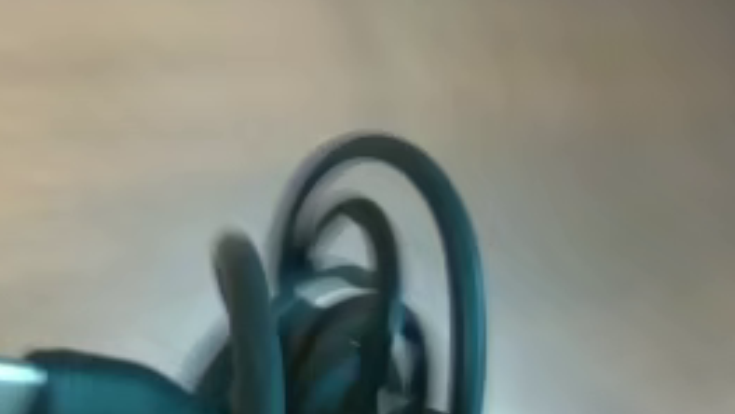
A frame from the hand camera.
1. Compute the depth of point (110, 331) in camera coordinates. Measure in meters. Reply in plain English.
Along the camera's viewing axis, point (110, 331) is 0.325 m out.
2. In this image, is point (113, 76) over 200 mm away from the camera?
Yes
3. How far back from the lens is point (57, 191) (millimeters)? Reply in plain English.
Relative to the camera, point (57, 191) sits at a depth of 332 mm.
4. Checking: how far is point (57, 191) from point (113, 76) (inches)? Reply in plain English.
Straight-line distance, point (57, 191) to point (113, 76): 2.3 in.
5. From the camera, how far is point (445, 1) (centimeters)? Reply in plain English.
The camera is separated from point (445, 1) by 51.7 cm.
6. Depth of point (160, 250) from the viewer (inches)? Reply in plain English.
Point (160, 250) appears at a camera distance of 13.8 in.
